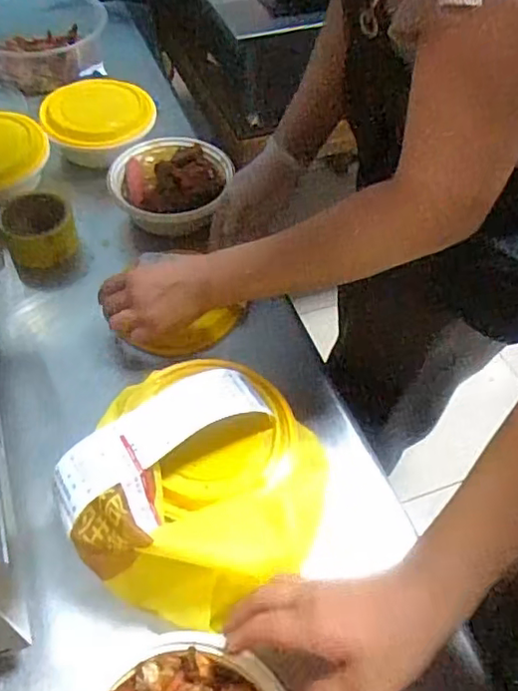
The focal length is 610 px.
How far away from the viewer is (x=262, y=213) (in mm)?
780

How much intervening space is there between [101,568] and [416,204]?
16.16 inches

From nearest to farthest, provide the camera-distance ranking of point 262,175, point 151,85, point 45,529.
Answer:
point 45,529 → point 262,175 → point 151,85

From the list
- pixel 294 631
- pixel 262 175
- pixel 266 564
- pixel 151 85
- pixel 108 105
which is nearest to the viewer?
pixel 294 631

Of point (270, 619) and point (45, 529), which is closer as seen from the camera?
point (270, 619)

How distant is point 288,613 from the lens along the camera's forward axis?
1.423ft

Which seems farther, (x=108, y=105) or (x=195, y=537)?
(x=108, y=105)

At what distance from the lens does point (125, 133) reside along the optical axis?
0.835 metres

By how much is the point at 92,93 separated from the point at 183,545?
2.213 ft

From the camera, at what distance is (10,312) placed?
0.724 m

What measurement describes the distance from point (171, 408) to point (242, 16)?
91.5cm

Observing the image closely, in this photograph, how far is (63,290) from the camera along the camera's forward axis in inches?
29.85

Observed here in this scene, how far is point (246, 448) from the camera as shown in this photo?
0.564m

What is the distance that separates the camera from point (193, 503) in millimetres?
530

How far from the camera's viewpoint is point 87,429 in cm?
63.3

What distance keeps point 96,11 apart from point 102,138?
1.319ft

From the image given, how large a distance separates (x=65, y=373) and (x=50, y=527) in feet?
0.574

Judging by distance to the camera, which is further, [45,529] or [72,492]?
[45,529]

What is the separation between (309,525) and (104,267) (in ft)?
1.482

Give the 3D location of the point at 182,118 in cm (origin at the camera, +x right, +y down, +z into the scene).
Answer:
(-12.8, -38.1, 99.8)

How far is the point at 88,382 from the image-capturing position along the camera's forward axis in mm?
672

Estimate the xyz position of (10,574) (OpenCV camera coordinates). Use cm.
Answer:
(-22.5, 20.7, 54.0)

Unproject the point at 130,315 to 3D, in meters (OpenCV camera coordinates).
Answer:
(-0.139, -0.033, 0.648)
